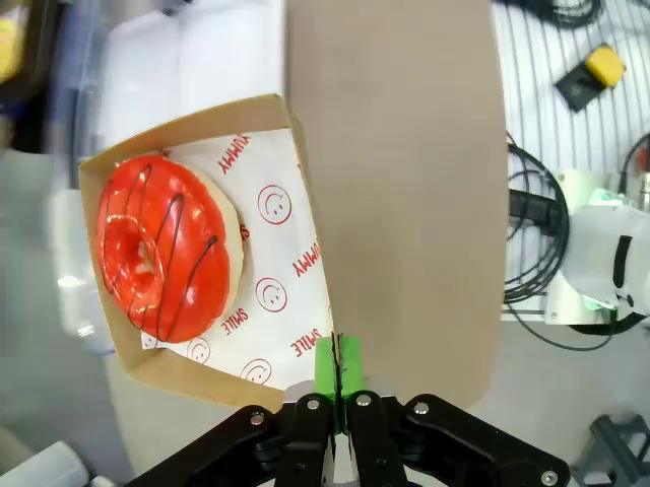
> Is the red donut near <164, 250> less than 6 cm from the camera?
no
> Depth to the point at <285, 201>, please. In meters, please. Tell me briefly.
Looking through the camera, the point at <285, 201> is about 0.158 m away.
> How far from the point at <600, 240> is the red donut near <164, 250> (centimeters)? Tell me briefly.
The distance separating the red donut near <164, 250> and the point at <600, 240> is roughly 46.3 cm.
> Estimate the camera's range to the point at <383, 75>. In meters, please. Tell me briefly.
Seen from the camera, the point at <383, 75> lies at a depth of 0.387 m.
